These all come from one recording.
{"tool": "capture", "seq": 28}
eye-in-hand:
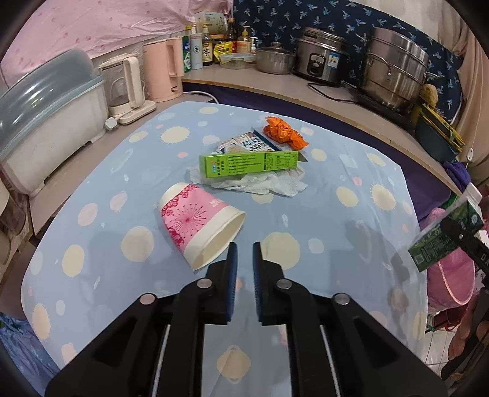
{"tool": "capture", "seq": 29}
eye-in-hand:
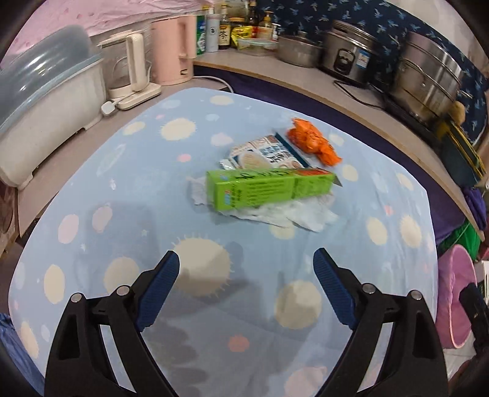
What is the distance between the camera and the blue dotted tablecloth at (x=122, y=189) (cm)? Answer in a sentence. The blue dotted tablecloth at (x=122, y=189) lies at roughly 21.4 cm from the camera.
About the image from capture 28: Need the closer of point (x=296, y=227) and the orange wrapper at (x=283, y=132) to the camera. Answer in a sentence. Point (x=296, y=227) and the orange wrapper at (x=283, y=132) differ in depth, and the closer of them is point (x=296, y=227).
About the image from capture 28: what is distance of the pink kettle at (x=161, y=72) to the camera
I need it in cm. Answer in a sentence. The estimated depth of the pink kettle at (x=161, y=72) from the camera is 50.1 cm.
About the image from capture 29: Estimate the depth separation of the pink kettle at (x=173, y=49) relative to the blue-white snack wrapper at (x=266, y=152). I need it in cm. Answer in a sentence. Along the viewing axis, the pink kettle at (x=173, y=49) lies beyond the blue-white snack wrapper at (x=266, y=152) by 14.3 cm.
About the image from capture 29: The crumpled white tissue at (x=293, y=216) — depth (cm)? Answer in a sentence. By my estimate, the crumpled white tissue at (x=293, y=216) is 22.0 cm from the camera.
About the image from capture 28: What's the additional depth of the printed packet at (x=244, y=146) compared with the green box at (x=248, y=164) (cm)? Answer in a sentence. Compared with the green box at (x=248, y=164), the printed packet at (x=244, y=146) is farther from the lens by 7.7 cm.
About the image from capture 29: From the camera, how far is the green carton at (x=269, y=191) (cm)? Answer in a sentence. Looking through the camera, the green carton at (x=269, y=191) is about 18.3 cm away.
